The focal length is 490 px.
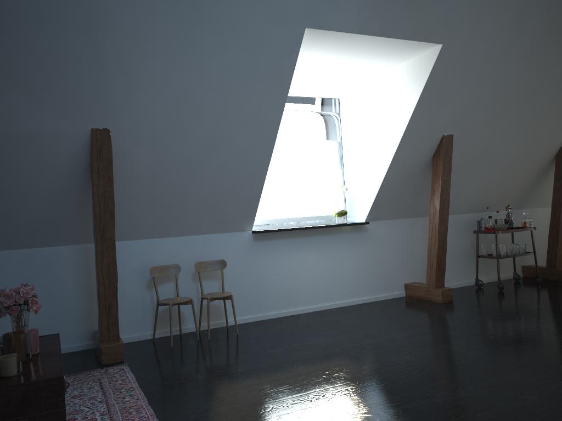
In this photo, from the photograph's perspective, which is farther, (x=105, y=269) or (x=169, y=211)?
(x=169, y=211)

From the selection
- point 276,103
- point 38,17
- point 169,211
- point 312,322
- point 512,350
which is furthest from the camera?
point 312,322

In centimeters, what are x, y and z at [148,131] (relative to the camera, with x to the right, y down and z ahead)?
(-107, -64, 394)

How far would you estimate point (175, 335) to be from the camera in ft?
15.5

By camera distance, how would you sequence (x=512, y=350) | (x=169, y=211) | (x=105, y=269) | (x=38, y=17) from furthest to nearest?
(x=169, y=211)
(x=105, y=269)
(x=512, y=350)
(x=38, y=17)

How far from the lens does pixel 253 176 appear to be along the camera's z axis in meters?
4.66

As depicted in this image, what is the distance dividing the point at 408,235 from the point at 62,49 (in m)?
4.33

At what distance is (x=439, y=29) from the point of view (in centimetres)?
437

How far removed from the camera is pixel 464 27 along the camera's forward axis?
4462 millimetres

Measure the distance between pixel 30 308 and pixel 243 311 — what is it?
2689 millimetres

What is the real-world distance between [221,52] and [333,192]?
737 inches

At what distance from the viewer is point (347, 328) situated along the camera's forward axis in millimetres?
4588

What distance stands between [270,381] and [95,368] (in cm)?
149

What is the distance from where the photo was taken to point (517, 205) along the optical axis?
6.82 m

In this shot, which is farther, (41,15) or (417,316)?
(417,316)

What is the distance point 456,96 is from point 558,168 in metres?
2.34

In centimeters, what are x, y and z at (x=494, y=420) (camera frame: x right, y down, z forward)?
(110, 108, 250)

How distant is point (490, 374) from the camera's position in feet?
10.4

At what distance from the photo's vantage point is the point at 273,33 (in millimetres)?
3798

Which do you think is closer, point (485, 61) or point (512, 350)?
point (512, 350)

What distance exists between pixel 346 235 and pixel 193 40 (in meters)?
2.92

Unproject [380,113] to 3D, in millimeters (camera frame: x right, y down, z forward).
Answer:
(1095, -1077, 5379)

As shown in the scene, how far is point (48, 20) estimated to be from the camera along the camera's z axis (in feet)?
10.3
